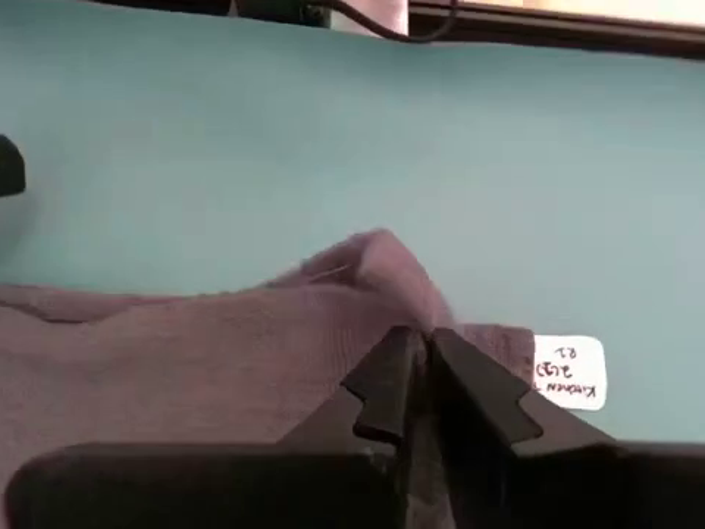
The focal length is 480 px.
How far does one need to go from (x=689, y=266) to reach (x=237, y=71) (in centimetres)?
30.1

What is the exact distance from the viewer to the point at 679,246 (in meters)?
0.281

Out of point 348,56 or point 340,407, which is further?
point 348,56

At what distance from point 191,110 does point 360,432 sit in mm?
276

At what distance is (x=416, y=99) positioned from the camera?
31.5 centimetres

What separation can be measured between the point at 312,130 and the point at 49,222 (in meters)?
0.155

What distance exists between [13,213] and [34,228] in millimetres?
15

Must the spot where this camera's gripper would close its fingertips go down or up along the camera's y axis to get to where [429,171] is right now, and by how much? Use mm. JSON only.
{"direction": "up", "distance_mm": 77}

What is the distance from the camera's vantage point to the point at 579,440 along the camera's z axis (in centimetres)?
5.7

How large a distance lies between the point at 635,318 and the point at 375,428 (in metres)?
0.250

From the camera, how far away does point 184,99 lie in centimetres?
29.3

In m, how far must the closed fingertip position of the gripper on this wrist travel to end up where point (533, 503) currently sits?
0.059

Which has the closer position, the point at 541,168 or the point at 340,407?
the point at 340,407

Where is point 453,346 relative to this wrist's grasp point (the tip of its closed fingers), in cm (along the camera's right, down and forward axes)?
(0.5, -0.3, -1.7)

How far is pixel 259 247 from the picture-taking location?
0.863ft

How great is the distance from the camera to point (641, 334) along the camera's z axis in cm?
25.3

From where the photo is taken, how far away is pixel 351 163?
0.293 metres

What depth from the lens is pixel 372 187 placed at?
0.287 meters

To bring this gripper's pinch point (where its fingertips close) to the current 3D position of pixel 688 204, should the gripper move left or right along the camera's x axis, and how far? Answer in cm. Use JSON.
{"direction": "right", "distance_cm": 20.2}

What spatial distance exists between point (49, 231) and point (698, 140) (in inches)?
16.31

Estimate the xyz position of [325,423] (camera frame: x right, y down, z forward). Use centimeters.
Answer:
(-0.4, 2.1, 6.3)

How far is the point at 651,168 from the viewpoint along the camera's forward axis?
12.14 inches

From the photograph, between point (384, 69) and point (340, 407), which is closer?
point (340, 407)

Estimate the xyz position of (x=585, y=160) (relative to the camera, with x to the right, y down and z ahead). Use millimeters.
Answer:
(154, -68, 306)

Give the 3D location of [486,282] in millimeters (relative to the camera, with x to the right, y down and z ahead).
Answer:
(75, 10, 261)
